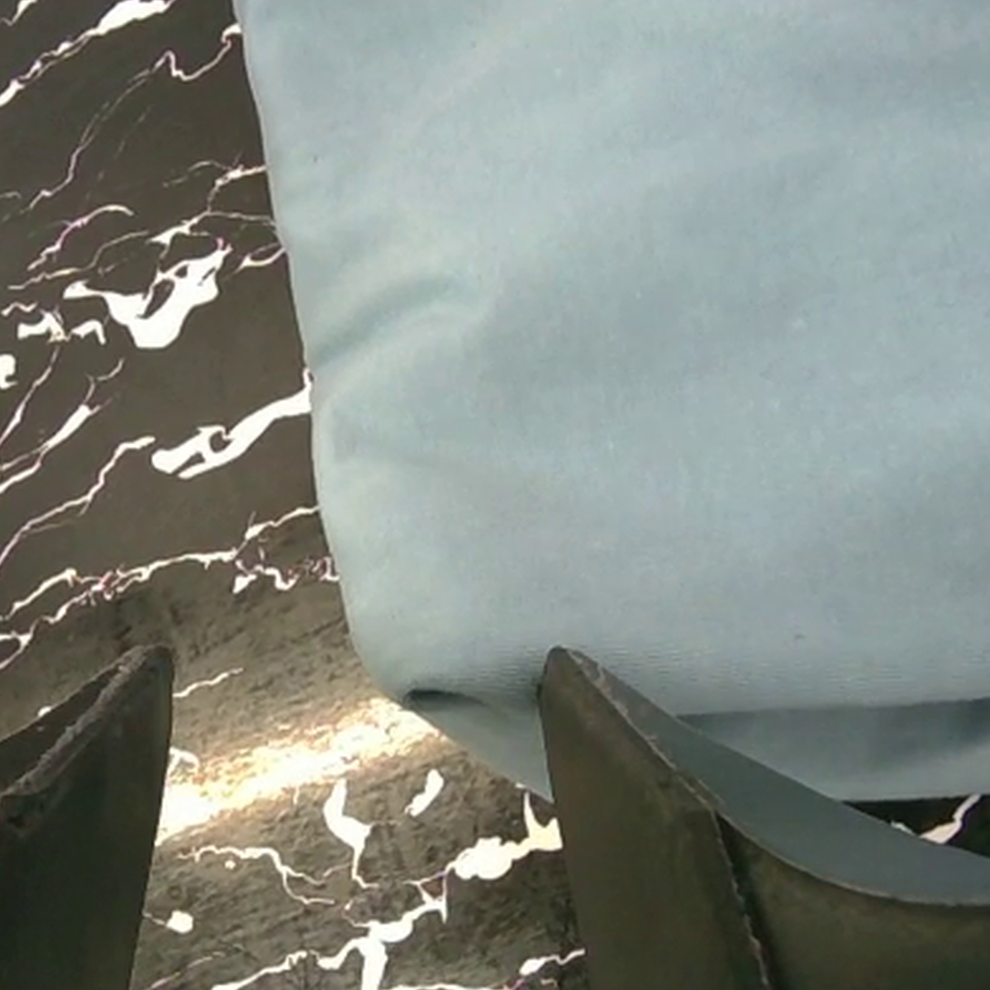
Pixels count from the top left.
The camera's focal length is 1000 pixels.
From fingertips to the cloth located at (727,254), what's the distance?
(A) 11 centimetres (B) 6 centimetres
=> (A) 11 centimetres
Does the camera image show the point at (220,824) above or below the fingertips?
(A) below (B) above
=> (A) below
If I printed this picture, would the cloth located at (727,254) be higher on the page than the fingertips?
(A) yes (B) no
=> (A) yes
